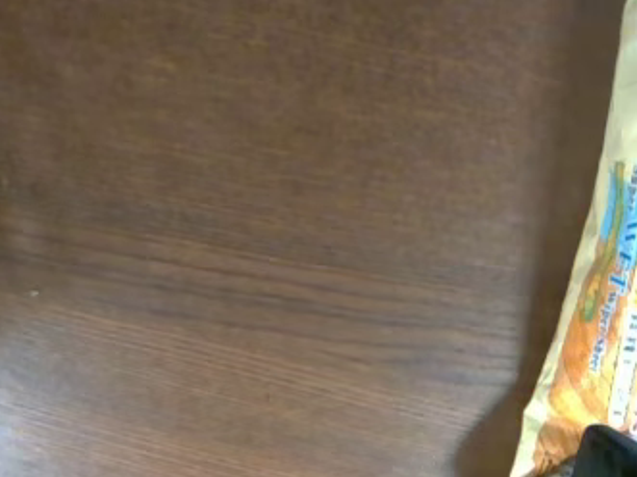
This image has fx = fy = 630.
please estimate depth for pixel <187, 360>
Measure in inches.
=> About 9.9 inches
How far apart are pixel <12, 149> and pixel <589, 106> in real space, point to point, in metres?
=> About 0.214 metres
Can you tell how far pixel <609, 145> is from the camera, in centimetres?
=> About 20.6 centimetres
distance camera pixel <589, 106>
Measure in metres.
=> About 0.225 metres
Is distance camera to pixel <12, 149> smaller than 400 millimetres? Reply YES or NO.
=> YES
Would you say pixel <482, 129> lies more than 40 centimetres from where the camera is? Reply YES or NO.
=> NO
